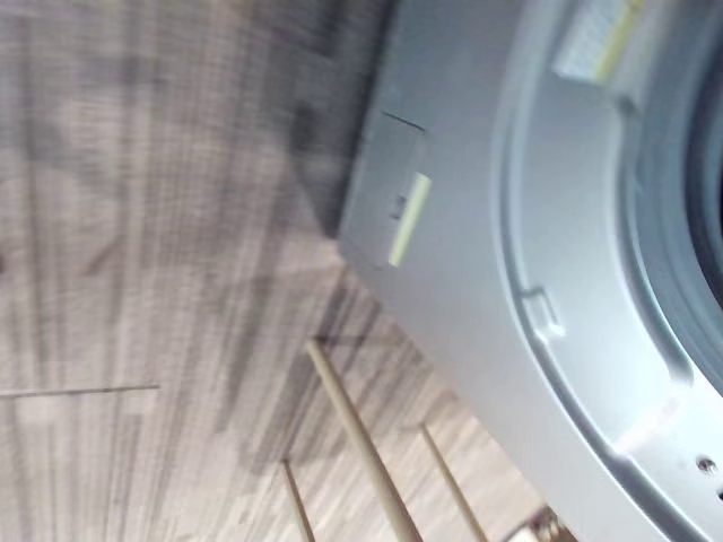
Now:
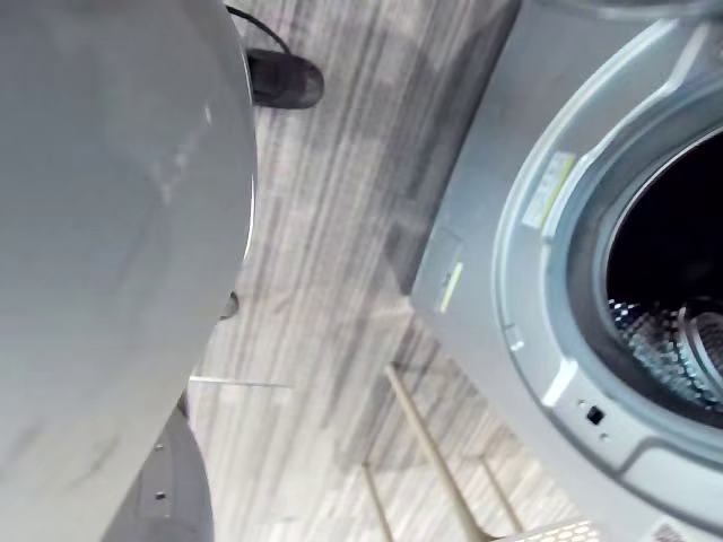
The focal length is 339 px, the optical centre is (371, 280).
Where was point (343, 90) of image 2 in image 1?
out of view
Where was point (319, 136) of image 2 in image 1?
out of view
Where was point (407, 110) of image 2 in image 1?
out of view
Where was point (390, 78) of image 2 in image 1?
out of view
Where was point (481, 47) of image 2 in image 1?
out of view
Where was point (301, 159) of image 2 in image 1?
out of view
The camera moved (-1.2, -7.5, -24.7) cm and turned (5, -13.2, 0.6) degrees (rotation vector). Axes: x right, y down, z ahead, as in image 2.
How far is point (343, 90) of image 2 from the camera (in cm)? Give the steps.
Match in image 1: out of view, so can't triangulate
Depth by eye ≈ 60.6 cm
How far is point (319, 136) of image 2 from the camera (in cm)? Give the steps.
Match in image 1: out of view, so can't triangulate
Depth by eye ≈ 62.7 cm
